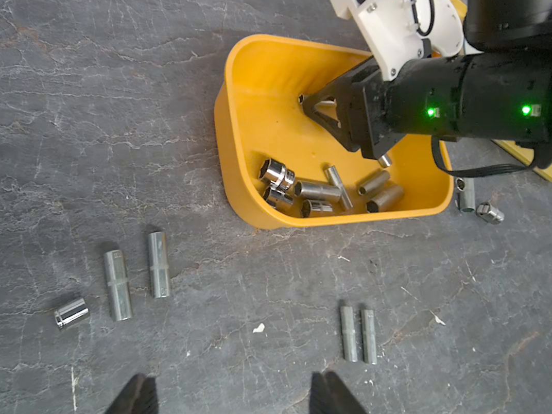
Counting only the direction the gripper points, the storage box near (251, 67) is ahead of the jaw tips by 28 cm.
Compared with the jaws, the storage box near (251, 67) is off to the right.
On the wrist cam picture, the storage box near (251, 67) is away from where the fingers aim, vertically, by 4 cm up.
